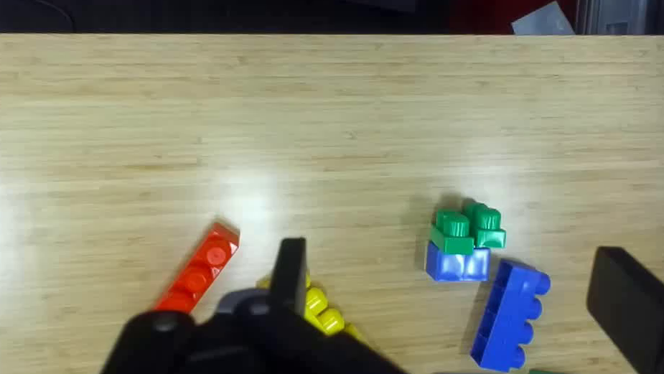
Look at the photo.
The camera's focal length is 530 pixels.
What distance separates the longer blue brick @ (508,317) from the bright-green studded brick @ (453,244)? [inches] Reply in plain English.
Straight-line distance, the longer blue brick @ (508,317) to the bright-green studded brick @ (453,244): 5.1 inches.
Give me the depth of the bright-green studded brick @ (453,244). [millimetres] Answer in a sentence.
From the viewpoint of this photo, the bright-green studded brick @ (453,244) is 538 millimetres away.
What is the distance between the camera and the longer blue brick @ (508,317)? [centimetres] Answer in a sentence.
The longer blue brick @ (508,317) lies at roughly 59.1 centimetres from the camera.
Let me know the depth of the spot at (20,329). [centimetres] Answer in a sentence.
In this image, the depth of the spot at (20,329) is roughly 56.6 centimetres.
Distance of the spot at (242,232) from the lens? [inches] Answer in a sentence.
The spot at (242,232) is at a depth of 22.6 inches.
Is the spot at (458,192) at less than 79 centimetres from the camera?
Yes.
